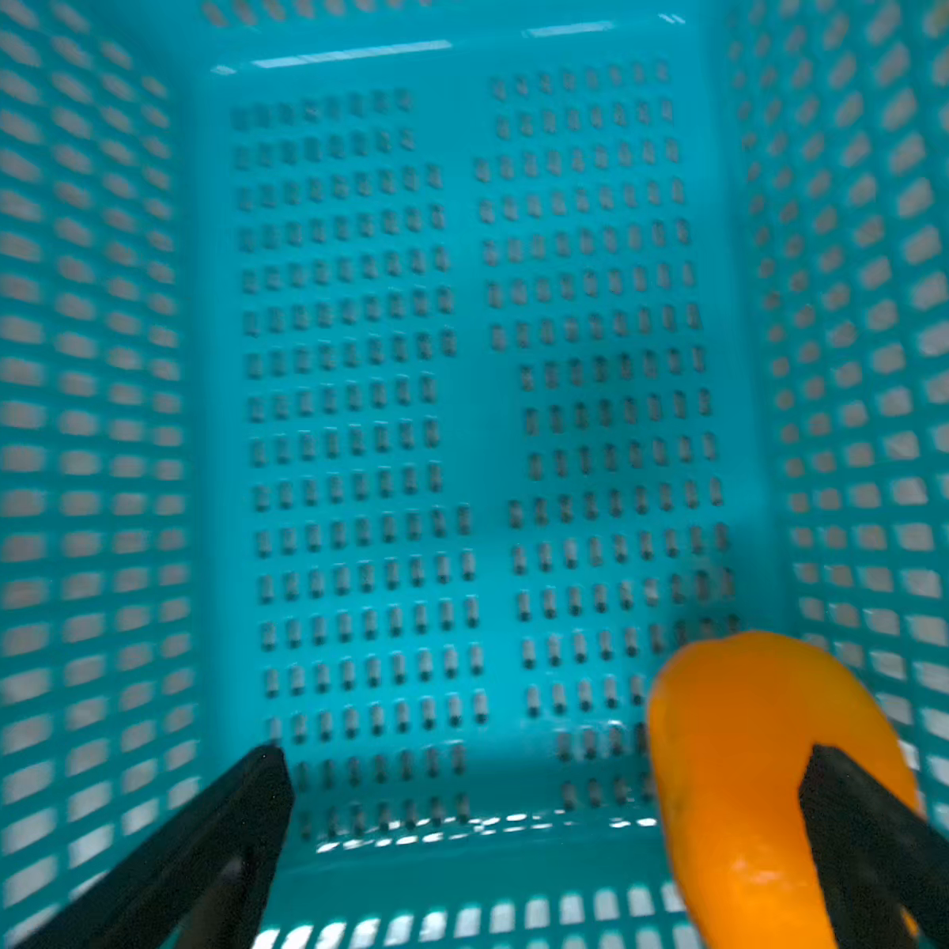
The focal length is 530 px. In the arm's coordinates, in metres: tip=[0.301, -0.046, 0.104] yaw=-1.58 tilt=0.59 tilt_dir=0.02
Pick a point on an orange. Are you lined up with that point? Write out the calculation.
Orange: pixel (754, 697)
Going straight down, the gripper lands at: (550, 666)
Gap right in the picture ≈ 0.051 m
Gap up in the picture ≈ 0.003 m
Picture right, in the arm's axes = (cos(yaw), sin(yaw)) = (cos(-1.58), sin(-1.58)) = (-0.009, -1.000)
Picture up, in the arm's axes = (-sin(yaw), cos(yaw)) = (1.000, -0.009)
Move = gap right × picture right + gap up × picture up = 0.051 × (-0.009, -1.000) + 0.003 × (1.000, -0.009) = (0.003, -0.051) m
New position = tip + move = (0.301, -0.046) + (0.003, -0.051) = (0.304, -0.097) m
Distance to move = √(0.003² + (-0.051)²) = 0.051 m
Lined up (within 0.02 m)? 0.051 ≥ 0.02, so no
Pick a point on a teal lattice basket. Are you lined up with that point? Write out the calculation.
Teal lattice basket: pixel (374, 364)
Going straight down, the gripper lands at: (550, 666)
Gap right in the picture ≈ -0.066 m
Gap up in the picture ≈ 0.099 m
Picture right, in the arm's axes = (cos(yaw), sin(yaw)) = (cos(-1.58), sin(-1.58)) = (-0.009, -1.000)
Picture up, in the arm's axes = (-sin(yaw), cos(yaw)) = (1.000, -0.009)
Move = gap right × picture right + gap up × picture up = -0.066 × (-0.009, -1.000) + 0.099 × (1.000, -0.009) = (0.100, 0.065) m
New position = tip + move = (0.301, -0.046) + (0.100, 0.065) = (0.401, 0.019) m
Distance to move = √(0.100² + 0.065²) = 0.119 m
Lined up (within 0.02 m)? 0.119 ≥ 0.02, so no
